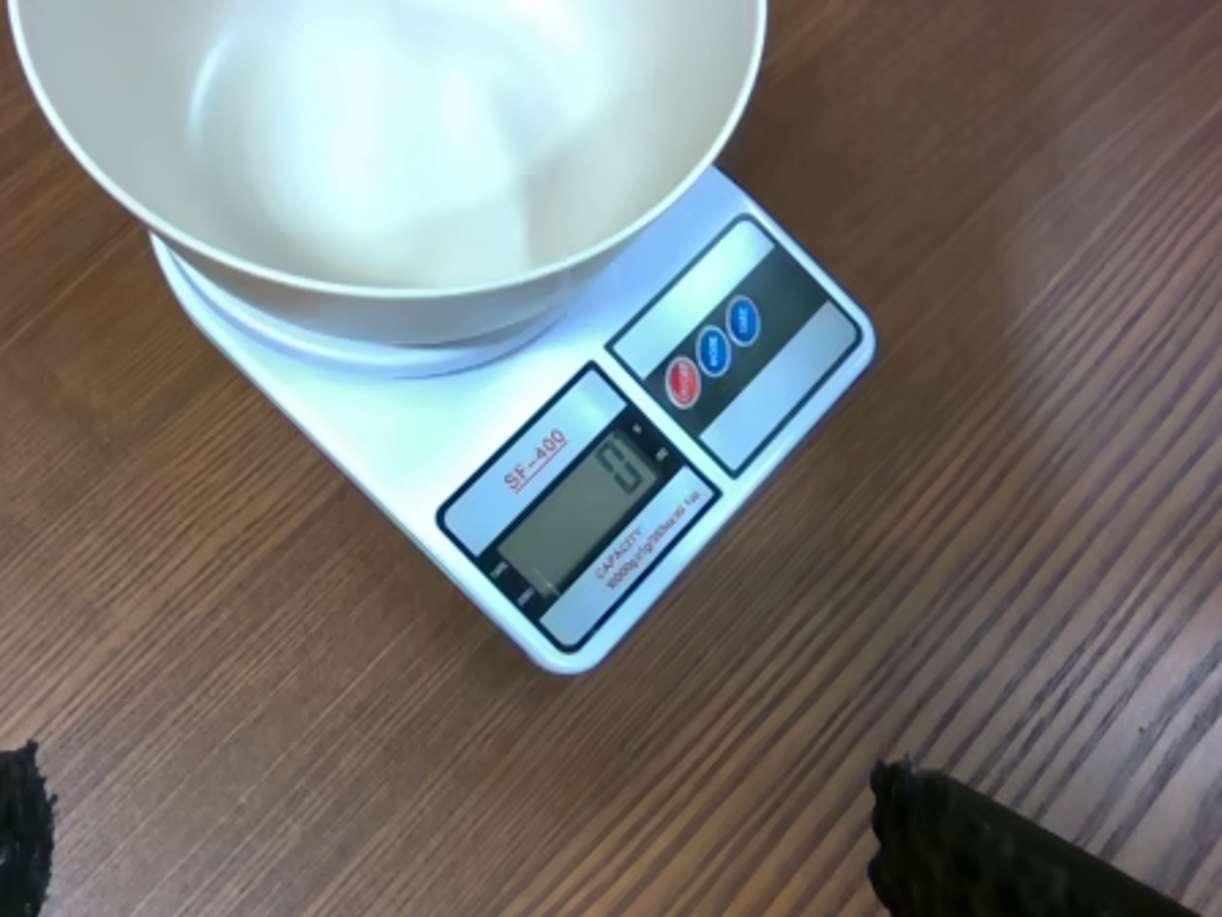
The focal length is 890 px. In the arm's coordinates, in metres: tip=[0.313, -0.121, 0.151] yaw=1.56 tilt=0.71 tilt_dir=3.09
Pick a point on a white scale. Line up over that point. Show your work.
White scale: at (563, 448)
Going straight down, the gripper lands at: (455, 753)
Gap right in the picture ≈ 0.029 m
Gap up in the picture ≈ 0.085 m
Picture right, in the arm's axes = (cos(yaw), sin(yaw)) = (cos(1.56), sin(1.56)) = (0.011, 1.000)
Picture up, in the arm's axes = (-sin(yaw), cos(yaw)) = (-1.000, 0.011)
Move = gap right * picture right + gap up * picture up = 0.029 * (0.011, 1.000) + 0.085 * (-1.000, 0.011) = (-0.085, 0.030) m
Goal = tip + move = (0.313, -0.121) + (-0.085, 0.030) = (0.228, -0.091) m
Distance to move = sqrt((-0.085)^2 + 0.030^2) = 0.090 m
Lined up before moving (within 0.02 m)? 0.090 >= 0.02, so no
